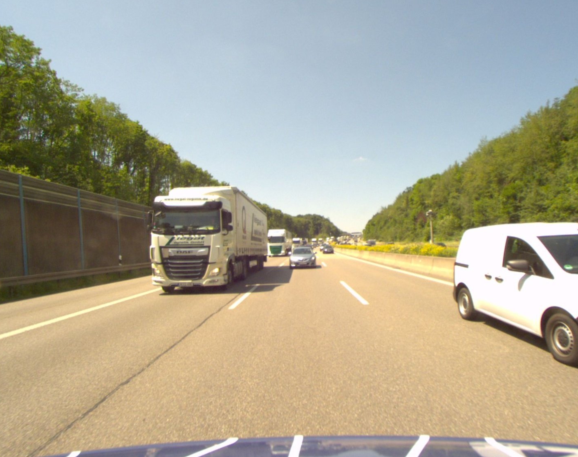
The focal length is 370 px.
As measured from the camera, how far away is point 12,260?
49.7ft

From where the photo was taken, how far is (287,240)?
55.7 meters

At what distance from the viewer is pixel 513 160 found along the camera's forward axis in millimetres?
69562

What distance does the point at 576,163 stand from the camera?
52.1m

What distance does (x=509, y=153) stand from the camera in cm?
7238

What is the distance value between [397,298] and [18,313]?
10855 millimetres

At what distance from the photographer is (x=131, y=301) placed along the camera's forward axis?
12.2 metres

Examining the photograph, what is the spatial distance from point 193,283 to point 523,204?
61011mm

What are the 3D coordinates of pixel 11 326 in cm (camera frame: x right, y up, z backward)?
(-639, -228, -866)

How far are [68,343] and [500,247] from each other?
7.94 m

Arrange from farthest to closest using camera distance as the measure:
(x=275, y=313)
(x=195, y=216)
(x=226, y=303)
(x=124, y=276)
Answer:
(x=124, y=276), (x=195, y=216), (x=226, y=303), (x=275, y=313)

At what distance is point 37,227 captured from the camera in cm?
1676

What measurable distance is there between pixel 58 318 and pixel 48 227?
974 cm

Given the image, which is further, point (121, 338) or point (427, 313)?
point (427, 313)

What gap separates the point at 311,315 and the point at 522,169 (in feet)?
242

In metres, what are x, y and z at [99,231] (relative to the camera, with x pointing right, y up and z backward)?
(-10.76, -0.26, -21.58)

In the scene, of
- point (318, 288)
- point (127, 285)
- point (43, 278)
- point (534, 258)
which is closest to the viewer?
point (534, 258)

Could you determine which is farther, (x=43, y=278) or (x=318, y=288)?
(x=43, y=278)

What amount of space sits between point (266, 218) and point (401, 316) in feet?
65.7

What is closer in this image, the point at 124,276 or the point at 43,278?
the point at 43,278

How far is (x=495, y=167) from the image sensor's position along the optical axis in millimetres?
70758

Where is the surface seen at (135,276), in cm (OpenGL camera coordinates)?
(-919, -292, -2249)

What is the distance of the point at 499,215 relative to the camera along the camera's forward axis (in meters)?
66.9
